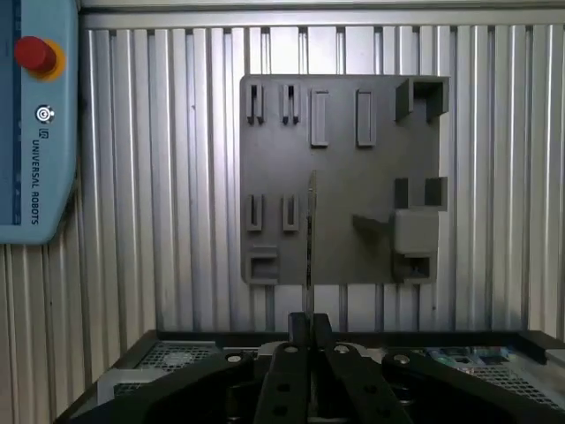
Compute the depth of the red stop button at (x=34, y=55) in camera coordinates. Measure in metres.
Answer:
The camera is 0.305 metres from the red stop button at (x=34, y=55).
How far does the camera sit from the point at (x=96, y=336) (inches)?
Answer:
It's about 14.6 inches away.
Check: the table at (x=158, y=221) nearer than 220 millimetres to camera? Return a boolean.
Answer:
False
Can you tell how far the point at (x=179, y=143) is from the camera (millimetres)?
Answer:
Depth: 364 millimetres.
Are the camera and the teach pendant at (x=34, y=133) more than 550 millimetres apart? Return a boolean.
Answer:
False
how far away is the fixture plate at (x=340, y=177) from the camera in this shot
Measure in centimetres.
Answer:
Around 36.0 centimetres.
